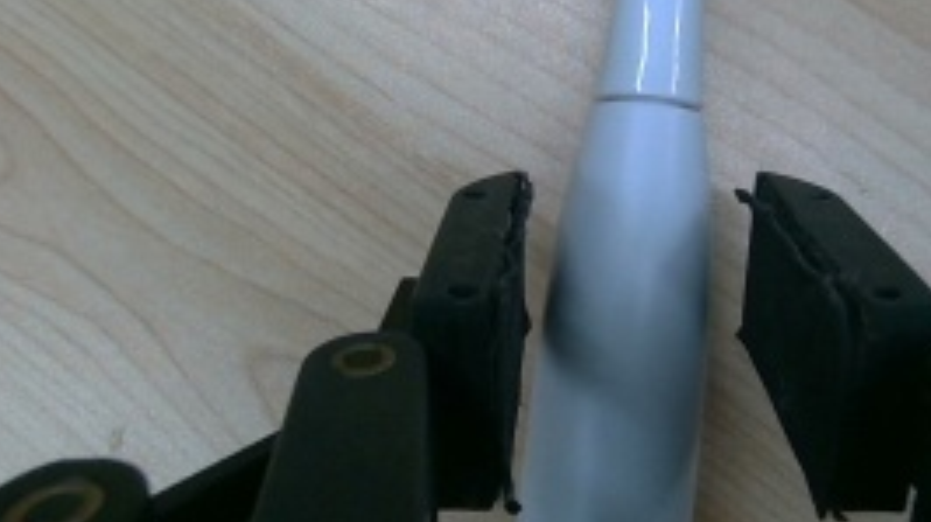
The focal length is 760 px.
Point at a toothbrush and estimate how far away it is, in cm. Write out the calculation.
Position in the image: (617, 387)
Edges: (570, 181), (710, 196)
Span in the image = √((710 - 570)² + (196 - 181)²) = 141 px
True span ≈ 1.8 cm
Depth = focal length × true span / span in the image = 760 × 1.8 / 141 = 9.7 cm
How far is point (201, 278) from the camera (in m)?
0.127
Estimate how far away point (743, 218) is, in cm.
12.3
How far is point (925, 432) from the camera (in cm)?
7.1
